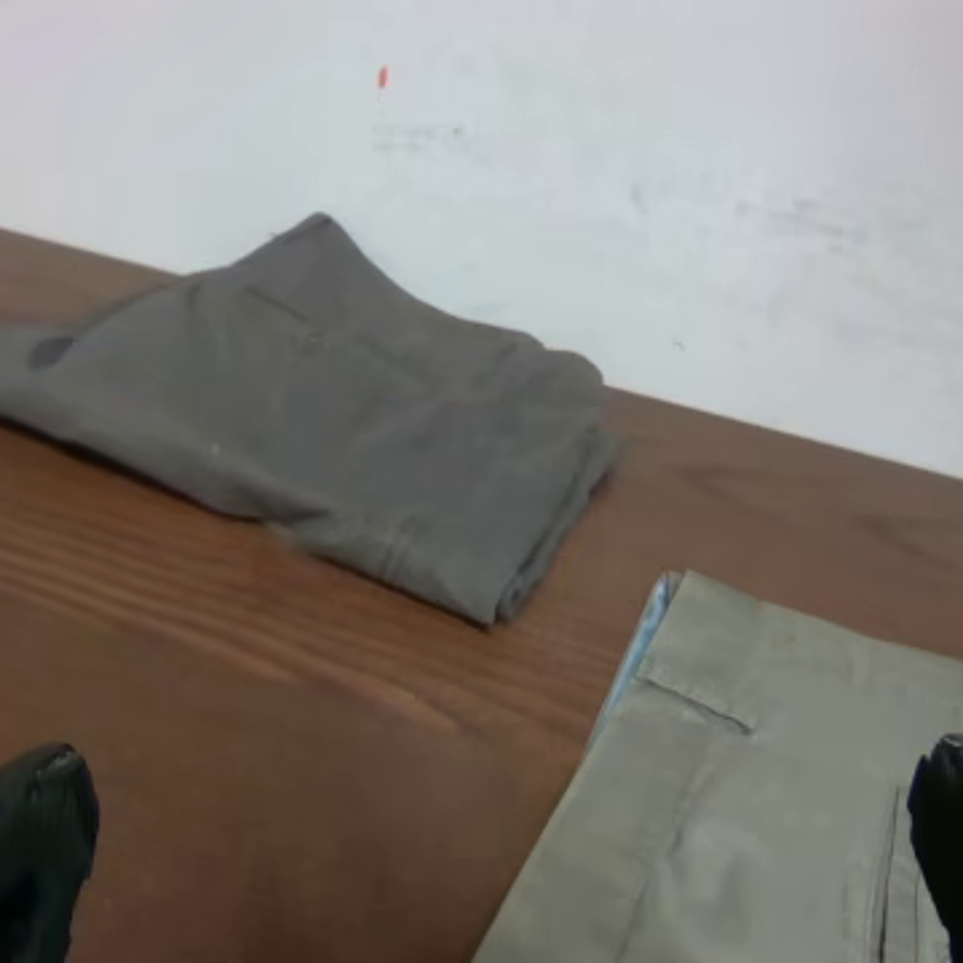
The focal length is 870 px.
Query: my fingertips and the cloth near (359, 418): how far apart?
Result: approx. 36.4 centimeters
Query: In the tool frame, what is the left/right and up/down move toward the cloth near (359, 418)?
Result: left 7.5 centimeters, down 9.4 centimeters
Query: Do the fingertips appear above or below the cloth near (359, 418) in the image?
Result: below
